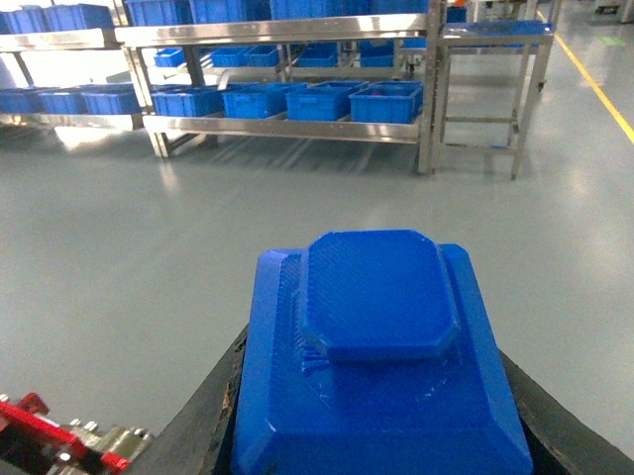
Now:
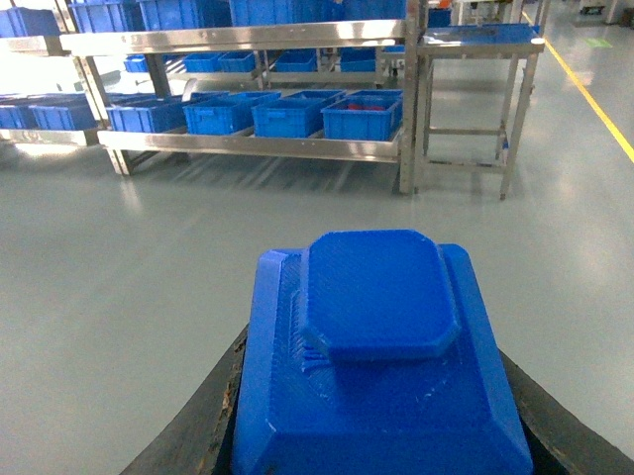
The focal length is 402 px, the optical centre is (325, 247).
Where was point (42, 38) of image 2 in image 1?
[99, 30]
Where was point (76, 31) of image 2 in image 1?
[130, 24]
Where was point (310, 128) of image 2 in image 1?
[338, 112]
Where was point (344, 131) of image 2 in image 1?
[369, 114]
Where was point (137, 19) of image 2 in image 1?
[186, 13]
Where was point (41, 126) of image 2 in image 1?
[91, 111]
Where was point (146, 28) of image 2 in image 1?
[194, 21]
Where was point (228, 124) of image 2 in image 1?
[262, 109]
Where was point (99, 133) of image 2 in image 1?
[144, 117]
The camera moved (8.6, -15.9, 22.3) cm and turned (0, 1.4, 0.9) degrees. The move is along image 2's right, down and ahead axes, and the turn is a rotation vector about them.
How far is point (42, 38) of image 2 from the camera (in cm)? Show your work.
Match in image 1: (99, 30)
Lens distortion: small
Corrected for the turn = (99, 30) rotated by (0, -1.4, -0.9) degrees = (82, 31)
Parallax in x = 82 − 42 = 40 px
Pixels from centre = 82 − 325 = -243 px
Depth = (focal length × move right − pixels from centre × move ahead) / parallax = (402 × 8.6 − (-243) × 22.3) / 40 = (3457.2 − (-5418.9)) / 40 = 8876.1 / 40 = 221.9 cm
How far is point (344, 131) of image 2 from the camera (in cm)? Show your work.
Match in image 1: (369, 114)
Lens distortion: small
Corrected for the turn = (369, 114) rotated by (0, -1.4, -0.9) degrees = (357, 114)
Parallax in y = 114 − 131 = -17 px
Pixels from centre = 114 − 247 = -133 px
Depth = (focal length × move down − pixels from centre × move ahead) / parallax = (402 × (-15.9) − (-133) × 22.3) / (-17) = (-6391.8 − (-2965.9)) / (-17) = -3425.9 / (-17) = 201.5 cm
